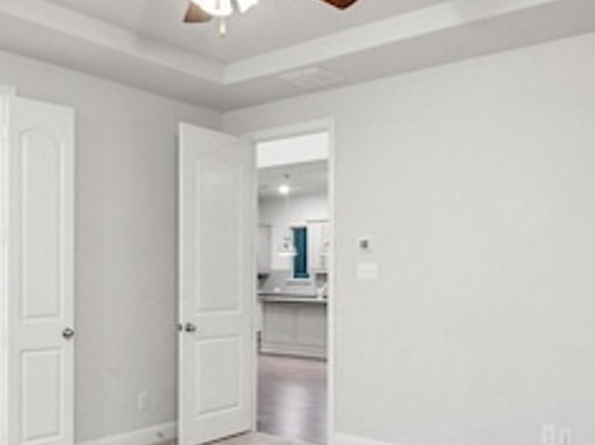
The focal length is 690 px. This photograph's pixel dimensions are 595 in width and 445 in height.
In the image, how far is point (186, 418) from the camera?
4.87 m

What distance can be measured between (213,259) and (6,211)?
162cm

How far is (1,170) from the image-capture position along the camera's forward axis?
165 inches

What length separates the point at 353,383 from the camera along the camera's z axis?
16.1 ft

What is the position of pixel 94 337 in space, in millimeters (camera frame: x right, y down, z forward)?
(-1418, 816, 4713)

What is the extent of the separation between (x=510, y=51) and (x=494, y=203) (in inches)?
35.8

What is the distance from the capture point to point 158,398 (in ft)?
16.7

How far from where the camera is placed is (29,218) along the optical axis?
429 centimetres

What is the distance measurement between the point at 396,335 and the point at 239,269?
56.2 inches

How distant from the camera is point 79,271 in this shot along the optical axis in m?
4.67

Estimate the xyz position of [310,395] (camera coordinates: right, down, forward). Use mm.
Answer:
(126, 1876, 7263)

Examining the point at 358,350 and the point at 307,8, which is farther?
the point at 358,350

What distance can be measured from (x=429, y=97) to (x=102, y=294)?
2586 millimetres

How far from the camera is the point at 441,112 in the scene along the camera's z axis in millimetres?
4664

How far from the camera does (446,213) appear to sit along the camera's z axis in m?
4.58

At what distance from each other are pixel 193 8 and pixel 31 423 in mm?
2705

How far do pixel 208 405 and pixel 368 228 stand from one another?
69.7 inches

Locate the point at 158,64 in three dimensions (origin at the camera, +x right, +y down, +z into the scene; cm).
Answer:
(-92, -101, 466)

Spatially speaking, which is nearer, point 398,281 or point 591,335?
point 591,335

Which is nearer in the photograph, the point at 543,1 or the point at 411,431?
the point at 543,1

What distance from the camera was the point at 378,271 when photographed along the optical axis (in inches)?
192
